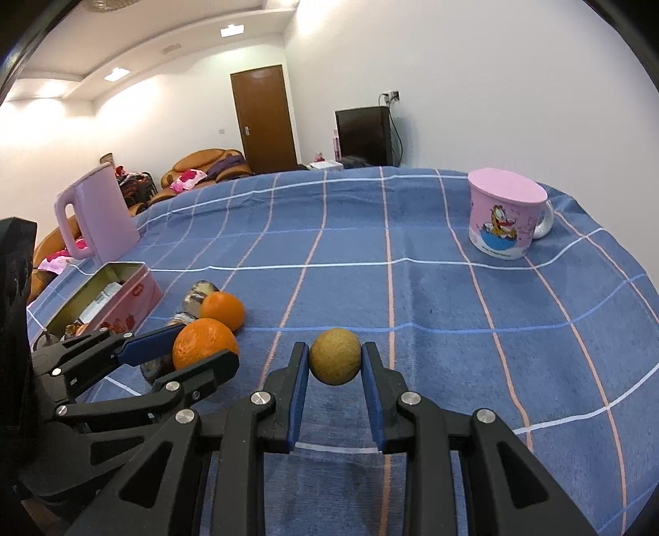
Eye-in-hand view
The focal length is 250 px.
Point 311,184 — depth?

Around 37.4 cm

Is the gap between the camera and point 428,218 smaller than 60 cm?

Yes

For this image, determine the depth of point 341,479.

Around 10.6 cm

Give me the depth of point 543,365.

Around 13.4 cm

Measure the straight-line distance from point 341,479 to point 428,218.

Around 32.4 cm

Okay, how far behind point 193,335 does point 417,121 sit?

Around 106.2 cm

Find the real distance, not the image one, between point 311,184 and point 543,365.

Around 37.7 cm

what depth is point 153,141 at

Around 288.2 cm

